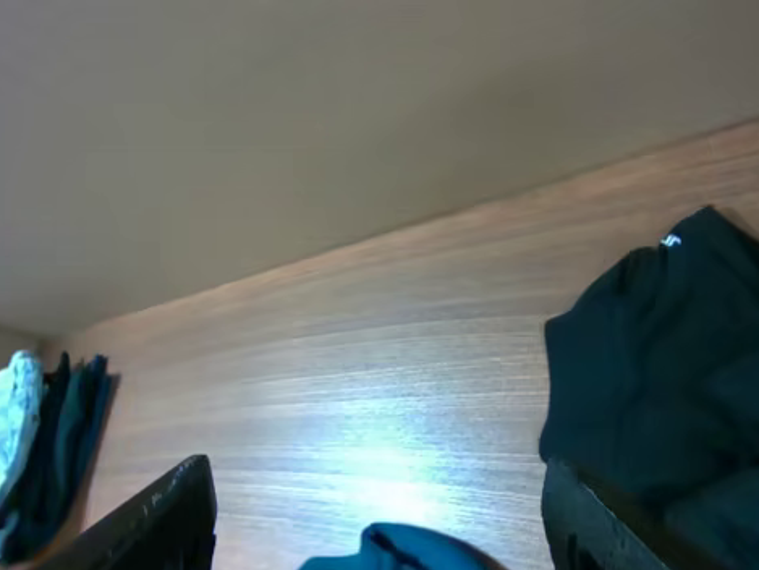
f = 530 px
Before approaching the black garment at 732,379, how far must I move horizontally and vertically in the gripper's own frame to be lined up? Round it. In the gripper frame, pointing the fingers straight at the black garment at 732,379 calls for a shift of 6 inches right and 3 inches down.
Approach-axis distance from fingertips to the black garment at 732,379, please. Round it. Approx. 5 inches.
